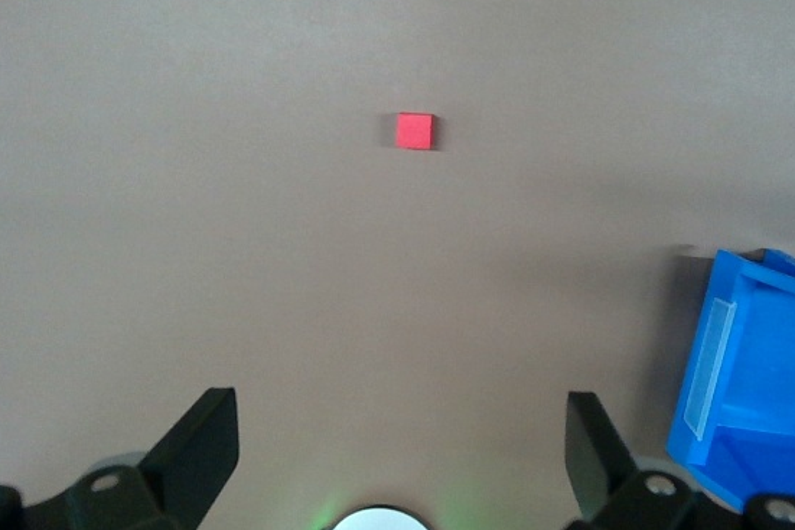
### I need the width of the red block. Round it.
4 cm.

